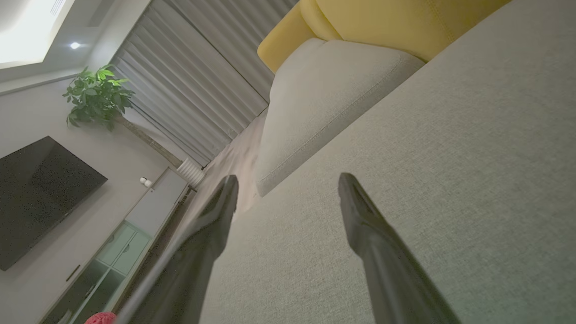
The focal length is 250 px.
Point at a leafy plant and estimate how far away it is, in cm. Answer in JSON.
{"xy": [98, 96], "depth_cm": 303.9}
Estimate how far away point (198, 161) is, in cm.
438.6
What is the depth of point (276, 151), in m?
0.74
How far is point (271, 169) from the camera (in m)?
0.72
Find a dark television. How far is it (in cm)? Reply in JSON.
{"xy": [17, 202], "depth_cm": 195.8}
